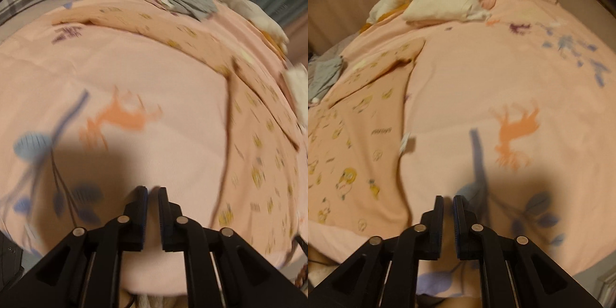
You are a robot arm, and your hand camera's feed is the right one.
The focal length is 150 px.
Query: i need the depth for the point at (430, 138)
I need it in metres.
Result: 0.181 m
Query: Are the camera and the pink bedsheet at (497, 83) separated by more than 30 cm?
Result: nope
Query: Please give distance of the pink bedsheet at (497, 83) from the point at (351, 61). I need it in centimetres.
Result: 70.1 cm
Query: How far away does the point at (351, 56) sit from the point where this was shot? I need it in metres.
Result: 0.417 m
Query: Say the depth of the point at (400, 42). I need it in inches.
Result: 15.5 in
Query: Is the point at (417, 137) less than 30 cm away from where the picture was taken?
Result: yep
